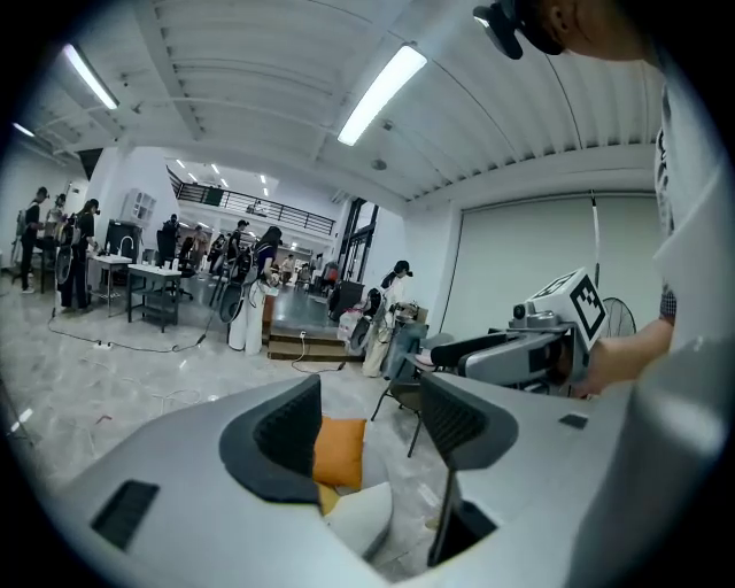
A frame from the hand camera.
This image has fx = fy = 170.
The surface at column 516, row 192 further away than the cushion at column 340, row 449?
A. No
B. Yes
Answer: B. Yes
